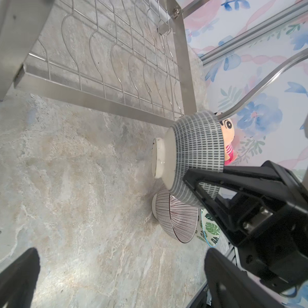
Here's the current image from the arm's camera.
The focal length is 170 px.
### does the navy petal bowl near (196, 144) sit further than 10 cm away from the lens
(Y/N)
Y

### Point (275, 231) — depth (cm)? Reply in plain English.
I'd estimate 16.1 cm.

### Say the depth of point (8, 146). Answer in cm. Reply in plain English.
It's roughly 15.6 cm from the lens.

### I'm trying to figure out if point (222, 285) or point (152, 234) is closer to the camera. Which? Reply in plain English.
The closer one is point (222, 285).

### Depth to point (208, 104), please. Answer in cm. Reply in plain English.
It's 77.6 cm away.

